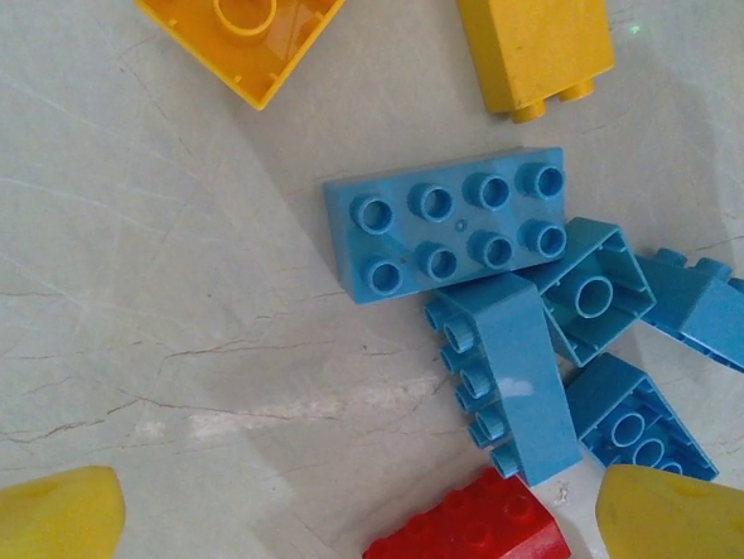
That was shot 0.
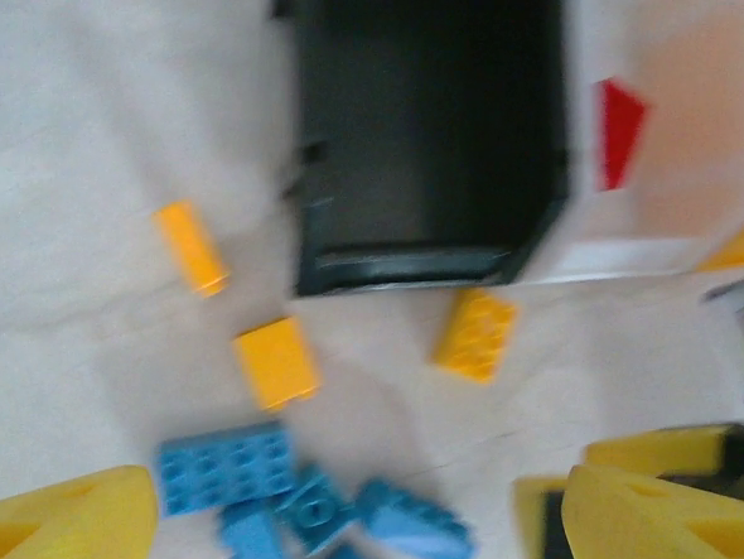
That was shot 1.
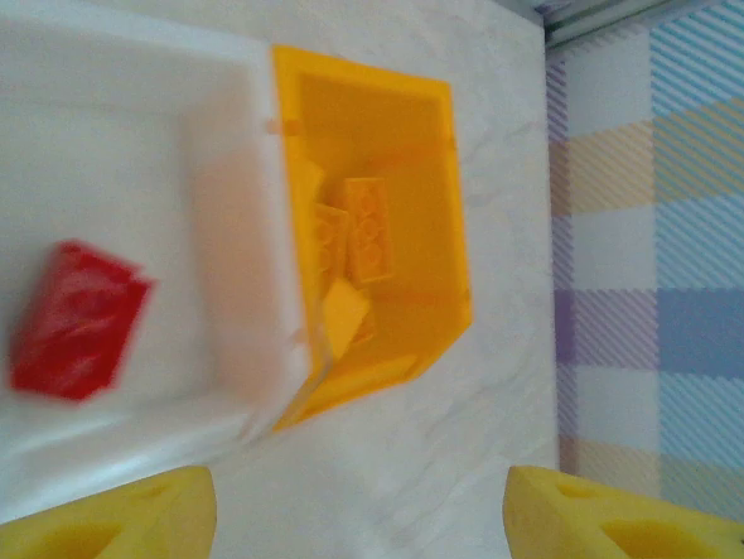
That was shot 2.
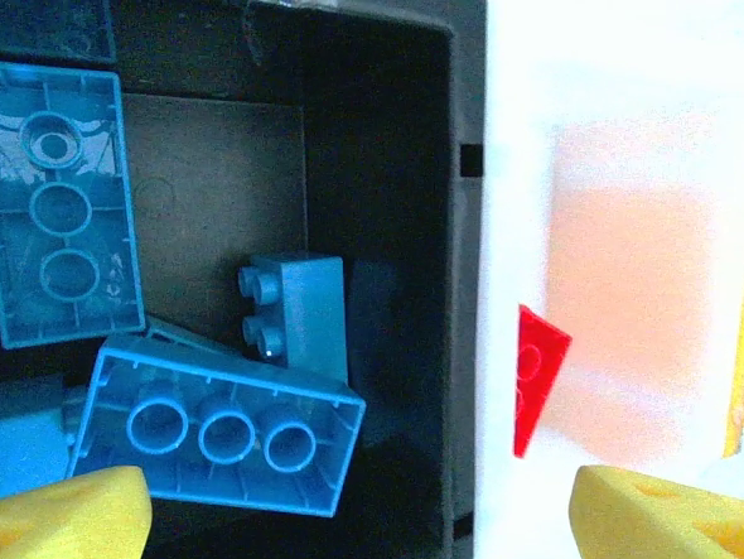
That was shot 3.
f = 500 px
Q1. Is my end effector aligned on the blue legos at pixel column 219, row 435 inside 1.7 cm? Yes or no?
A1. no

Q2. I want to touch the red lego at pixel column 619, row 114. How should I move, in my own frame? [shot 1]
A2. right 13.9 cm; up 4.9 cm; forward 20.8 cm

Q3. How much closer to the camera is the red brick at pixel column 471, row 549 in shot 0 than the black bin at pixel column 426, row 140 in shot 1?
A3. 11.4 cm

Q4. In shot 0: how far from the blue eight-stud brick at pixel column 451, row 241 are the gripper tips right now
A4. 7.0 cm

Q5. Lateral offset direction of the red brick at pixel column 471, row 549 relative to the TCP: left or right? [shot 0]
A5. right

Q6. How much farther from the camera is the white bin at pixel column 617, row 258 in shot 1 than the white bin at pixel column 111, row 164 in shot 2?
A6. 3.6 cm

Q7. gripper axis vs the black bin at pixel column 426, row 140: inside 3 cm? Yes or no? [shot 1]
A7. no

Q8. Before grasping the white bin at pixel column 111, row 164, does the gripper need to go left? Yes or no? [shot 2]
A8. yes

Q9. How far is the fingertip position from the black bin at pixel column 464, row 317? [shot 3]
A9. 4.6 cm

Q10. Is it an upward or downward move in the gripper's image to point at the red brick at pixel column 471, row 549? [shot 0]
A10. down

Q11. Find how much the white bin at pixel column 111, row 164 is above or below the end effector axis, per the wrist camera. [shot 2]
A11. up 2.9 cm

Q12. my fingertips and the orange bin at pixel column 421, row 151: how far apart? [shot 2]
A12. 24.0 cm

